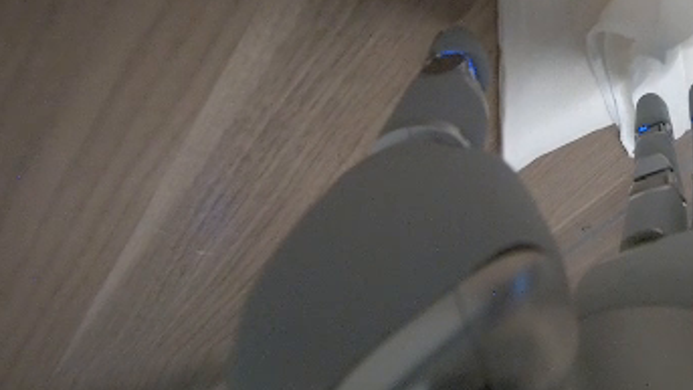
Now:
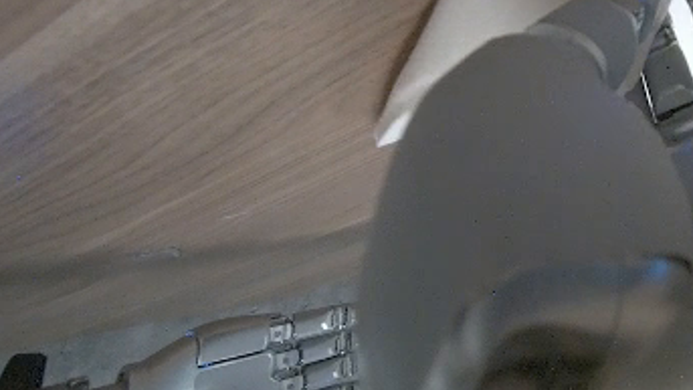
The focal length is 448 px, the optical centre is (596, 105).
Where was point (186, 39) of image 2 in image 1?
[325, 67]
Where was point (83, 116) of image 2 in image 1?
[261, 172]
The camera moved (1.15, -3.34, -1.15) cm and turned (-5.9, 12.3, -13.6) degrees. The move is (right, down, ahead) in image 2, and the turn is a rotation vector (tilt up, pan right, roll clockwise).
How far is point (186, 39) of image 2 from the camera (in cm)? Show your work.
Same point in image 1: (325, 67)
Lens distortion: small
With the camera's turn undone = (325, 67) rotated by (5.9, -12.3, 13.6) degrees = (190, -80)
Parallax in y = -80 − 39 = -119 px
Pixels from centre = -80 − 105 = -185 px
Depth = (focal length × move down − pixels from centre × move ahead) ÷ parallax = (448 × (-3.34) − (-185) × (-1.15)) ÷ (-119) = (-1496.32 − 212.75) ÷ (-119) = -1709.07 ÷ (-119) = 14.4 cm
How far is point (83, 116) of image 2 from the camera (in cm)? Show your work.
Same point in image 1: (261, 172)
Lens distortion: small
With the camera's turn undone = (261, 172) rotated by (5.9, -12.3, 13.6) degrees = (78, 24)
Parallax in y = 24 − 116 = -92 px
Pixels from centre = 24 − 105 = -81 px
Depth = (focal length × move down − pixels from centre × move ahead) ÷ parallax = (448 × (-3.34) − (-81) × (-1.15)) ÷ (-92) = (-1496.32 − 93.15) ÷ (-92) = -1589.47 ÷ (-92) = 17.3 cm
